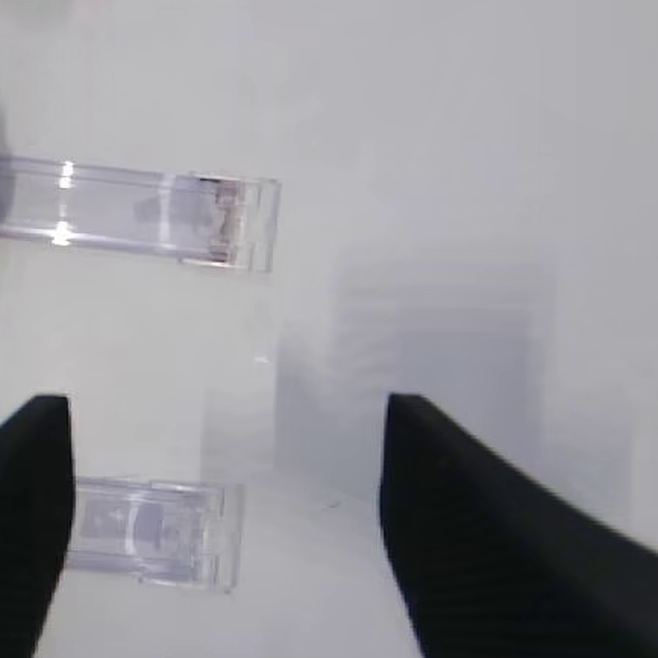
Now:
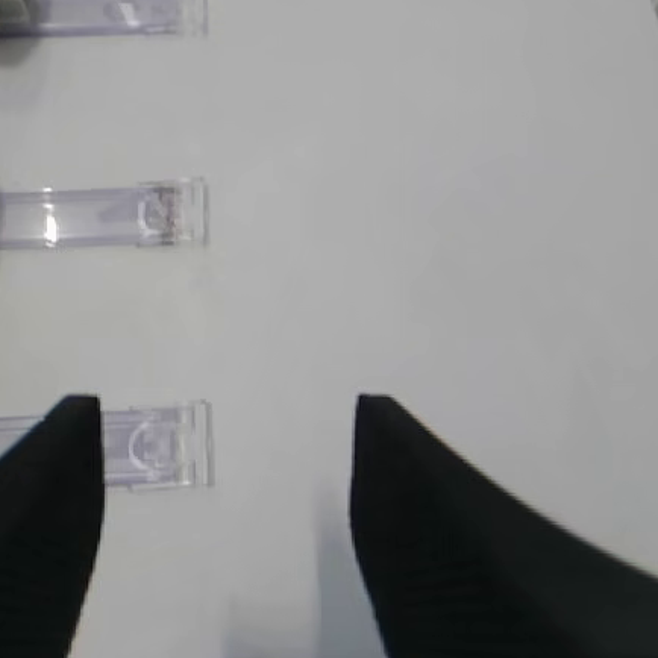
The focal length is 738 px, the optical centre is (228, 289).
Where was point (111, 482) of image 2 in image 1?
[121, 566]
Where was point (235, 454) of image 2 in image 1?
[267, 554]
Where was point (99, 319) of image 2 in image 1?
[124, 355]
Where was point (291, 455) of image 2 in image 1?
[332, 566]
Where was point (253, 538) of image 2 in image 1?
[274, 656]
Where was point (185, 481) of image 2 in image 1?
[205, 579]
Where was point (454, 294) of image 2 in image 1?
[569, 390]
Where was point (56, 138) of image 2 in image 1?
[89, 80]
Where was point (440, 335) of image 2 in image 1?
[539, 443]
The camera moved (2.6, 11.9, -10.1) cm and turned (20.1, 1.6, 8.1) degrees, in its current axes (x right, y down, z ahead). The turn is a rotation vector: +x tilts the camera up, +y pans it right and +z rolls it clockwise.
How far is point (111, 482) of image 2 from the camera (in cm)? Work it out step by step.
Match in image 1: (121, 566)
Lens distortion: small
Corrected for the turn = (121, 566) rotated by (-20.1, -1.6, -8.1) degrees = (143, 943)
Shift in y = 943 - 482 = 461 px
Pixels from centre = 943 - 289 = 654 px
Depth = (focal length * move down - pixels from centre * move ahead) / shift = (738 * 11.9 - 654 * (-10.1)) / 461 = (8782.2 - (-6605.4)) / 461 = 15387.6 / 461 = 33.4 cm
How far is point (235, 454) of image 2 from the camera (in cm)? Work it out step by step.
Match in image 1: (267, 554)
Lens distortion: small
Corrected for the turn = (267, 554) rotated by (-20.1, -1.6, -8.1) degrees = (319, 893)
Shift in y = 893 - 454 = 439 px
Pixels from centre = 893 - 289 = 604 px
Depth = (focal length * move down - pixels from centre * move ahead) / shift = (738 * 11.9 - 604 * (-10.1)) / 439 = (8782.2 - (-6100.4)) / 439 = 14882.6 / 439 = 33.9 cm
